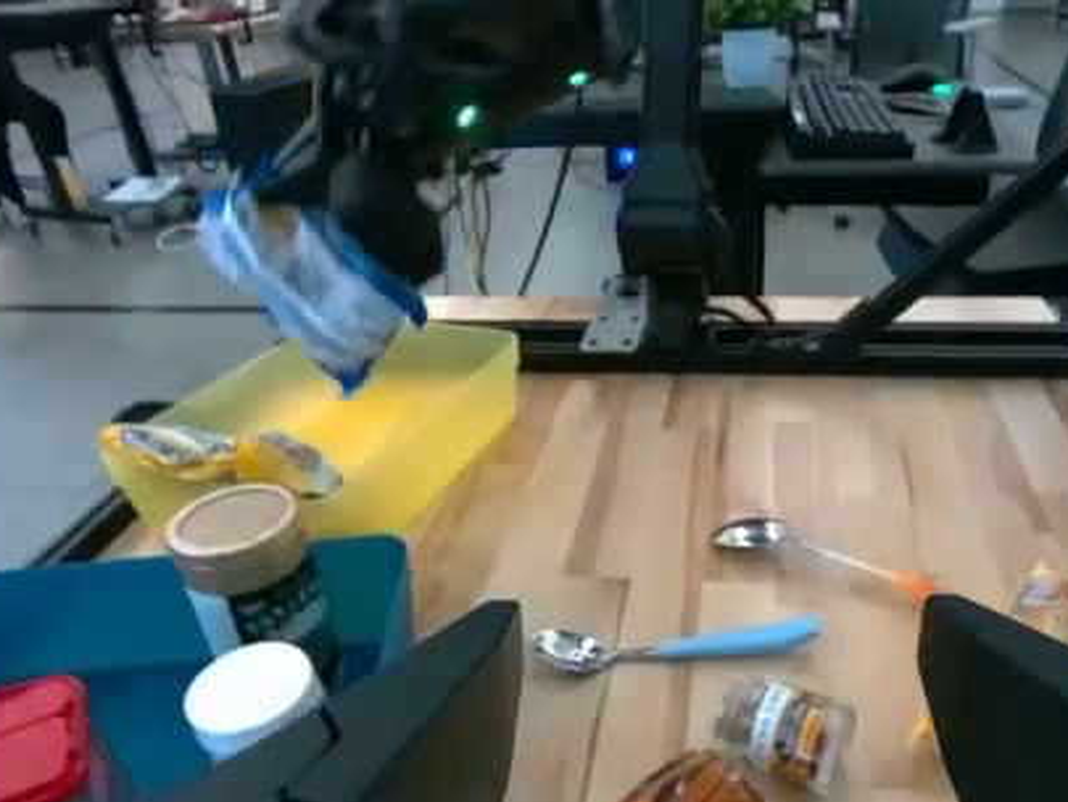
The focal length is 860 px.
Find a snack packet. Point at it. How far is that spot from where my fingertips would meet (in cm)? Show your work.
Where the fingertips would meet: at (725, 631), depth ≈ 11.0 cm
Snack packet: at (301, 265), depth ≈ 44.3 cm
Forward = object depth − fingertip depth = 44.3 − 11.0 = 33.3 cm
Right of the fingertips ≈ -18.9 cm
Down from the fingertips ≈ -13.2 cm
Distance = √(forward² + right² + down²) = √(33.3² + (-18.9)² + (-13.2)²) = 40.5 cm
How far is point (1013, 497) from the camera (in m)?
0.579
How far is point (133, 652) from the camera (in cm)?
47.3
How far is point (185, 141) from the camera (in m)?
4.811
